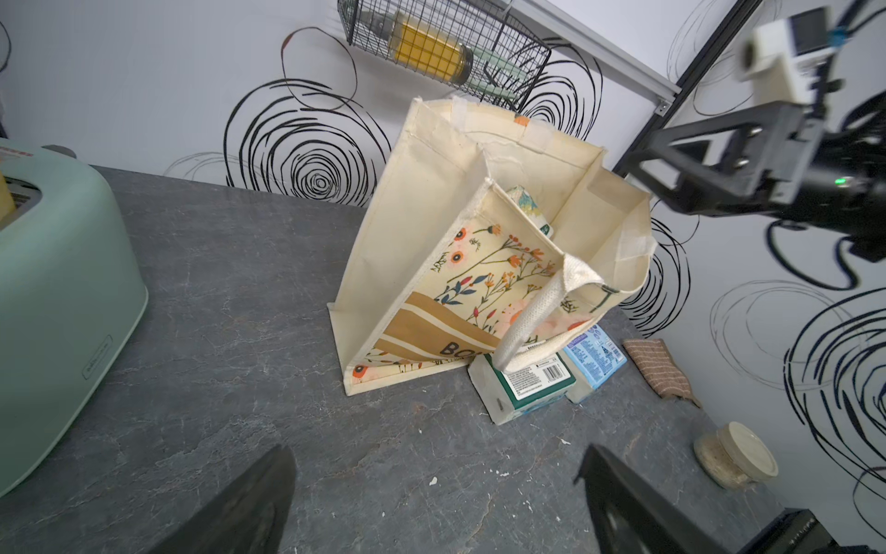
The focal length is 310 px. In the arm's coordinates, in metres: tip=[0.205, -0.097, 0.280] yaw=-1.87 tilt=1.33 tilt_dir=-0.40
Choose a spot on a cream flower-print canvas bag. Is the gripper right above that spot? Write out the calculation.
Cream flower-print canvas bag: at (459, 283)
Going straight down, the gripper lands: below the picture
Gap right in the picture ≈ 0.061 m
Gap up in the picture ≈ 0.196 m
Picture right, in the arm's axes = (cos(yaw), sin(yaw)) = (cos(-1.87), sin(-1.87)) = (-0.295, -0.956)
Picture up, in the arm's axes = (-sin(yaw), cos(yaw)) = (0.956, -0.295)
Move = gap right · picture right + gap up · picture up = 0.061 · (-0.295, -0.956) + 0.196 · (0.956, -0.295) = (0.169, -0.116) m
Goal = tip + move = (0.205, -0.097) + (0.169, -0.116) = (0.374, -0.213) m
Distance to move = √(0.169² + (-0.116)²) = 0.205 m
Lined up (within 0.02 m)? 0.205 ≥ 0.02, so no
